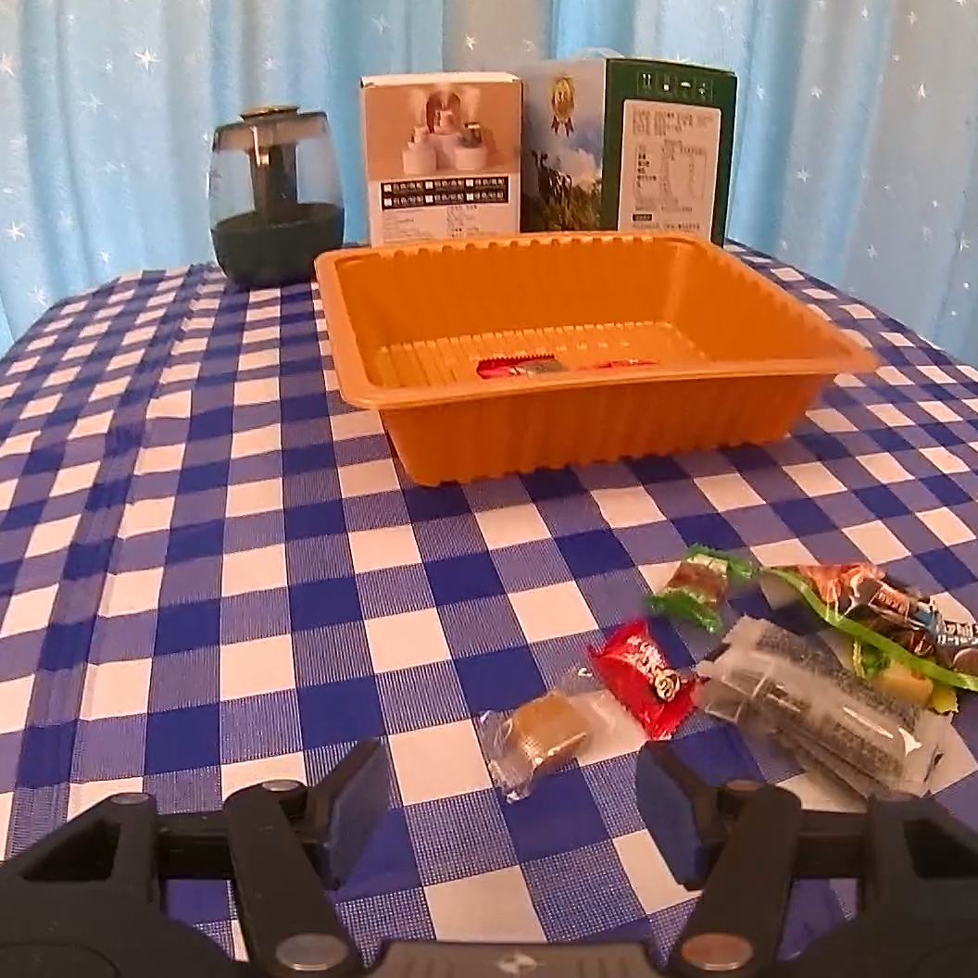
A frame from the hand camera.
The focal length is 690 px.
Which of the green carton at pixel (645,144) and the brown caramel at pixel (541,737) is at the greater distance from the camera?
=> The green carton, by depth.
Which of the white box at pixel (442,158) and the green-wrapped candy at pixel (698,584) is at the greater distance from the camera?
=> The white box, by depth.
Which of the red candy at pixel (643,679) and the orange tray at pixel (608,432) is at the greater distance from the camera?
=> The orange tray, by depth.
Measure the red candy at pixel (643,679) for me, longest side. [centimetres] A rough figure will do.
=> I'd say 4 centimetres.
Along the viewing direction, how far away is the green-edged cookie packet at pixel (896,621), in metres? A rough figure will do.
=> 0.23 metres from the camera.
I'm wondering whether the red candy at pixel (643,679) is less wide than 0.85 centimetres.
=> No.
